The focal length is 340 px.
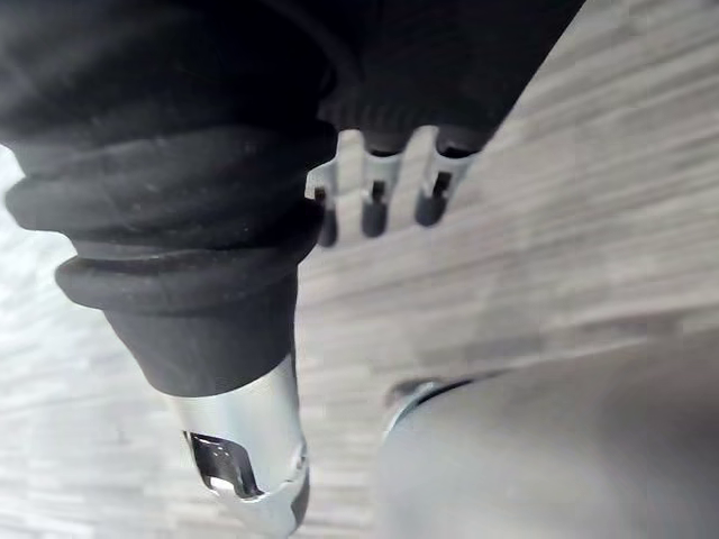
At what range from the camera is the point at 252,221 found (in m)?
0.061

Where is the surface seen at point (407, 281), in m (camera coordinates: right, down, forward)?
(0.089, -0.002, 0.527)

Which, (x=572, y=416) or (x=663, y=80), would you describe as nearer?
(x=572, y=416)

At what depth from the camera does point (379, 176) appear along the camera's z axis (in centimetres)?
15.7

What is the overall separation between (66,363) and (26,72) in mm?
1164

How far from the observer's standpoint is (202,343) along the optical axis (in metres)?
0.069

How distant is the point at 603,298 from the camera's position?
16.85 inches

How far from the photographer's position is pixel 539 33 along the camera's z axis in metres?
0.070

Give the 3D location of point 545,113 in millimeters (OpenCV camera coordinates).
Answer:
(283, -245, 493)

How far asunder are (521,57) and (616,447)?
0.479 ft

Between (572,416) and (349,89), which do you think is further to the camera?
(572,416)

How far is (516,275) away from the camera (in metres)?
0.466

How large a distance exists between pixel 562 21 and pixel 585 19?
0.630 meters

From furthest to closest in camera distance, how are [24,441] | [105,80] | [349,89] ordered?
[24,441], [349,89], [105,80]

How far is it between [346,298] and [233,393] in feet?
1.616

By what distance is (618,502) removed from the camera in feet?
0.407

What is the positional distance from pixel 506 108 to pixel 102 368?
1.034 metres

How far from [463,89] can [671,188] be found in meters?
0.501

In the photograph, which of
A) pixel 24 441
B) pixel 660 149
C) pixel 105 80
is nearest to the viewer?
pixel 105 80

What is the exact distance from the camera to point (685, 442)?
119 millimetres

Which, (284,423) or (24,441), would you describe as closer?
(284,423)

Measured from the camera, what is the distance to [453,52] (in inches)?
2.84

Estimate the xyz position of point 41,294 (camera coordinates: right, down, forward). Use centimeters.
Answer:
(-96.8, 3.9, 105.7)
